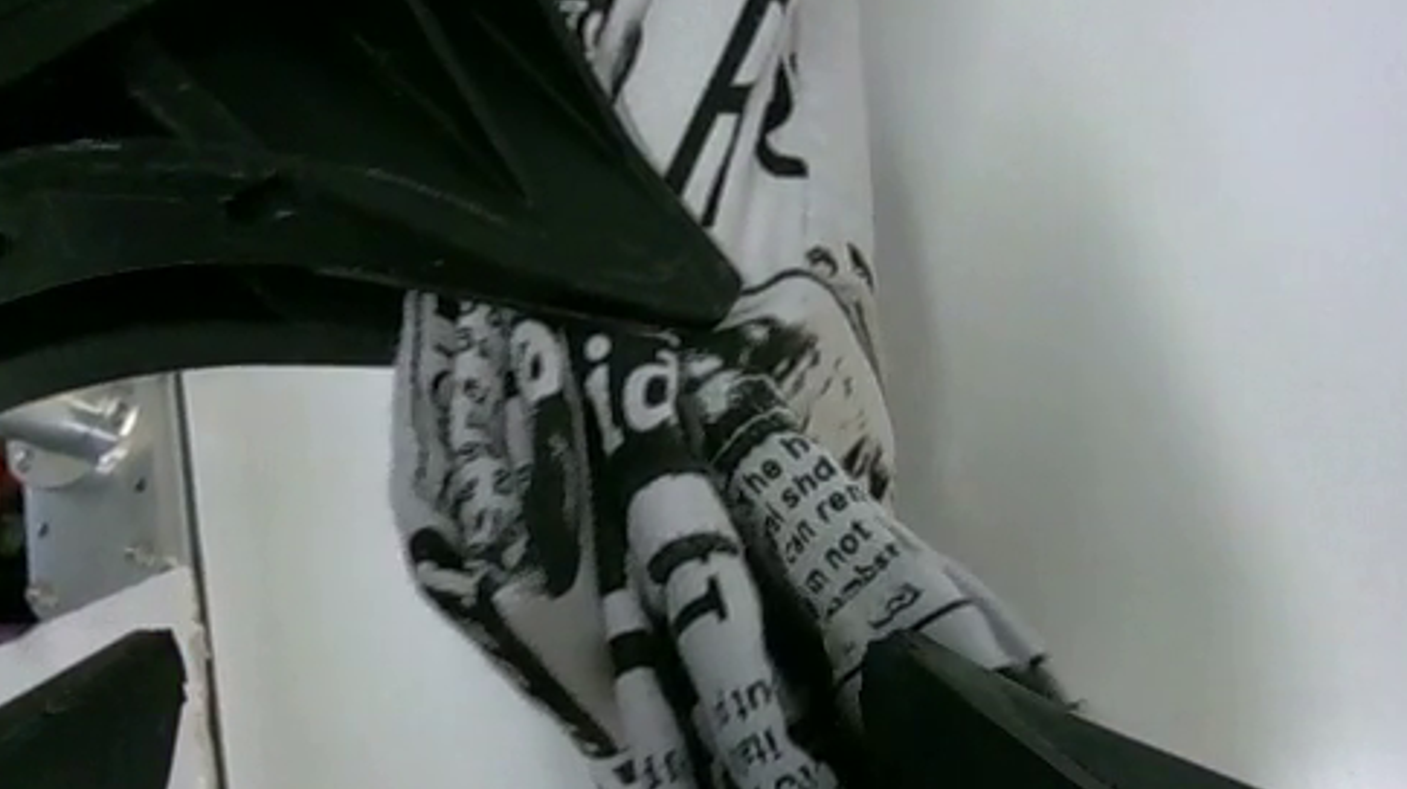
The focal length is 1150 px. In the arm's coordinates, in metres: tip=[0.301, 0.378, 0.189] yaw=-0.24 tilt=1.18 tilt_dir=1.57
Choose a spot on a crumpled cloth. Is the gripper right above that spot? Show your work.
Crumpled cloth: at (720, 569)
Going straight down, the gripper lands at: (519, 661)
Gap right in the image ≈ 0.027 m
Gap up in the image ≈ 0.010 m
Image right, in the arm's axes = (cos(yaw), sin(yaw)) = (cos(-0.24), sin(-0.24)) = (0.971, -0.238)
Image up, in the arm's axes = (-sin(yaw), cos(yaw)) = (0.238, 0.971)
Move = gap right · image right + gap up · image up = 0.027 · (0.971, -0.238) + 0.010 · (0.238, 0.971) = (0.029, 0.003) m
Target = tip + move = (0.301, 0.378) + (0.029, 0.003) = (0.330, 0.381) m
Length of the move = √(0.029² + 0.003²) = 0.029 m
Lined up (within 0.02 m)? 0.029 ≥ 0.02, so no
